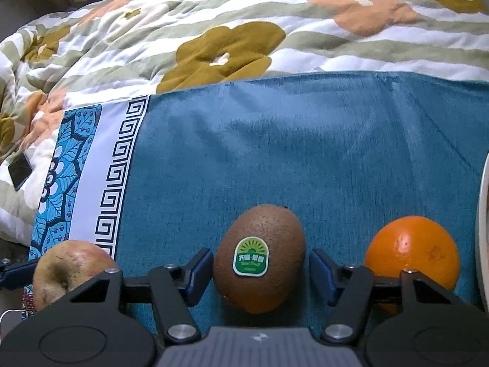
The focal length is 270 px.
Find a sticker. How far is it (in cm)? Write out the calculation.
Location: (250, 254)
Endpoints: (249, 276), (253, 236)
Apparent span = √((253 − 249)² + (276 − 236)²) = 40 px
True span ≈ 2.0 cm
Distance = focal length × true span ÷ apparent span = 270 × 2.0 ÷ 40 = 13.5 cm
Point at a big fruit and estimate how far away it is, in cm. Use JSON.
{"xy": [69, 263], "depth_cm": 13.3}
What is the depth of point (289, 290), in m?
0.129
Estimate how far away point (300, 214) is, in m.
0.182
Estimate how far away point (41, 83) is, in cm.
65.2
